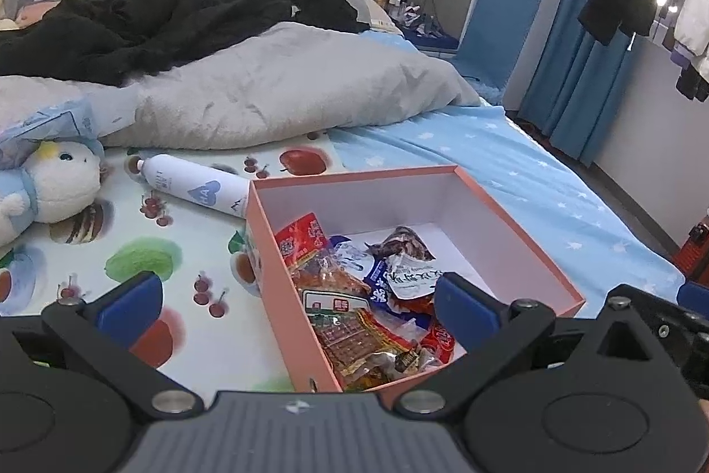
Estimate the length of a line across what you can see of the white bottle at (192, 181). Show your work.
Actual span ~ 5.9 cm
Edge pixels: (187, 200), (199, 163)
Apparent span = sqrt((199 - 187)**2 + (200 - 163)**2) = 39 px
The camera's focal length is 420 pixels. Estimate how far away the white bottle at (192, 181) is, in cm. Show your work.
Distance = focal length * actual span / apparent span = 420 * 5.9 / 39 = 63.5 cm
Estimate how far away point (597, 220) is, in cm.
77.6
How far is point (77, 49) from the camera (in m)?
0.755
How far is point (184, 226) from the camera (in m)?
0.603
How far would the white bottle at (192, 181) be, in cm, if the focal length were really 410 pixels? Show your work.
Distance = focal length * actual span / apparent span = 410 * 5.9 / 39 = 62.0 cm
